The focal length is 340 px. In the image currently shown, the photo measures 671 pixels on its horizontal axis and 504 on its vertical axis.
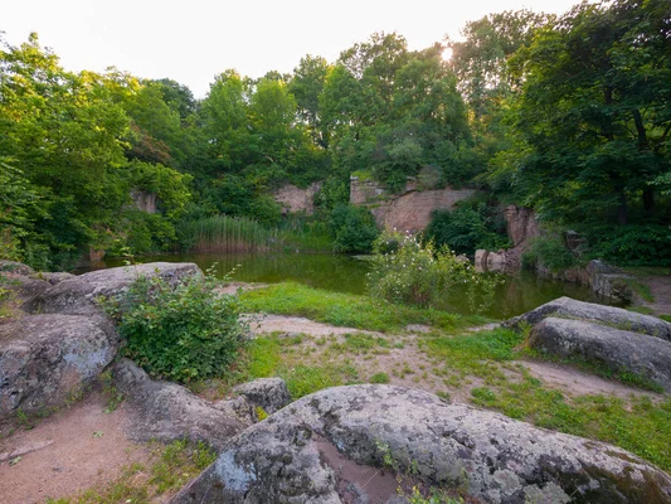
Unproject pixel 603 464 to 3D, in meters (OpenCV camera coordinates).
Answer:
(1.12, 0.89, 1.42)

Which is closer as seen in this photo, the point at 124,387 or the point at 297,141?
the point at 124,387

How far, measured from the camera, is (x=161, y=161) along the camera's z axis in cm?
1945

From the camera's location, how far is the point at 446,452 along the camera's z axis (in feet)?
4.87

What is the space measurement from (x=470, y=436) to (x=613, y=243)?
39.5 feet

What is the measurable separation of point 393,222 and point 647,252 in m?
16.2

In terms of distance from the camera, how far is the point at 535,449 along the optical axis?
1.47 meters

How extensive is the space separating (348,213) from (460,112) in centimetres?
1157

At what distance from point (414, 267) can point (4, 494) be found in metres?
6.84

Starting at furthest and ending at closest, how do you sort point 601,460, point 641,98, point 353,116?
point 353,116 > point 641,98 > point 601,460

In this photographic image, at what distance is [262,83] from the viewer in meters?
30.0

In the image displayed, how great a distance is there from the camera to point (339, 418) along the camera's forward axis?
66.6 inches

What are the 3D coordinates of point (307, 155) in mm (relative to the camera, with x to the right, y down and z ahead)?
(-2530, -8706, 30247)

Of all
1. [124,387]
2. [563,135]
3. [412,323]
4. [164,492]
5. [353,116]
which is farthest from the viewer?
[353,116]

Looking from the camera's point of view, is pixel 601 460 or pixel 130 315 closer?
pixel 601 460

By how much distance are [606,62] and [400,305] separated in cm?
982

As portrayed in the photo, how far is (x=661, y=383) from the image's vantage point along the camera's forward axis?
4.32 m

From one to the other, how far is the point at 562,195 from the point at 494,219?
11292mm

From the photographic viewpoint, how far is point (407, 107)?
28367mm

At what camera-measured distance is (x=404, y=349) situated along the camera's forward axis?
5.46 meters

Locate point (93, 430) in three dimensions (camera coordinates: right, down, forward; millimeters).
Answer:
(-1943, 1430, 2665)

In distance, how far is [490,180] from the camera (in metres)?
21.3

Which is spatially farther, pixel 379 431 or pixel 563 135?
pixel 563 135
